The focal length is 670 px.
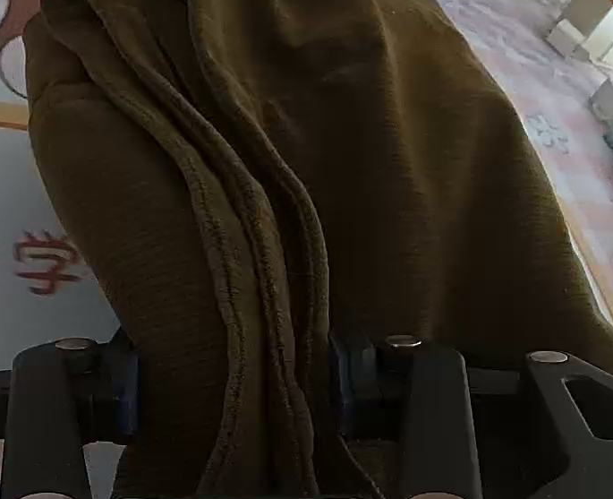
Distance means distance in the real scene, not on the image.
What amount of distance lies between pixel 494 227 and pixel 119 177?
9.7cm

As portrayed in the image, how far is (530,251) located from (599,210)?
0.329 m

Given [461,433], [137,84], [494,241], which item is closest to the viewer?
[461,433]

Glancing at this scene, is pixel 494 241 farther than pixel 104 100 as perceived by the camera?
Yes

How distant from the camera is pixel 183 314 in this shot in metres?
0.118

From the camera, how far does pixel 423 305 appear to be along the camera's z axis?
6.00 inches

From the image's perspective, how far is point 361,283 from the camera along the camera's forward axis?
151 millimetres

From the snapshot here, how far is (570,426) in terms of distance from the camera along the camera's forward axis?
79 millimetres

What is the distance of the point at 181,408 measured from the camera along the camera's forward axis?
0.374ft

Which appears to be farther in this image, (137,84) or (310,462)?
(137,84)

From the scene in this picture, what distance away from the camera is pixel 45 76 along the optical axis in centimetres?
13.9

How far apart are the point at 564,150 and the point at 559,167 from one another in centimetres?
2.8

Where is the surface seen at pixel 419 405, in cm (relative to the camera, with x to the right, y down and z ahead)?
(1.5, 2.1, 8.7)

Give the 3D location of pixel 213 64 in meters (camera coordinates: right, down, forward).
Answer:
(-0.020, -0.039, 0.138)

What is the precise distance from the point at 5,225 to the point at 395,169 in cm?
14.9

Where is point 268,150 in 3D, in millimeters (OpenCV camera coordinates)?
(-7, -20, 133)

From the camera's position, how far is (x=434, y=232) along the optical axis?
0.525ft

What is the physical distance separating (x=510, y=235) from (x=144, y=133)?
9.7cm

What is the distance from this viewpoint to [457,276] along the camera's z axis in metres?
0.167

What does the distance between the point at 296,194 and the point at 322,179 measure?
27mm

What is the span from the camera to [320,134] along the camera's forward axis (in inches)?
6.31

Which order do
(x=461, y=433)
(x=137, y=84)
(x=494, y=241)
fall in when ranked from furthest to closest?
(x=494, y=241) → (x=137, y=84) → (x=461, y=433)

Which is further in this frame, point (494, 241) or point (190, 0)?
point (494, 241)
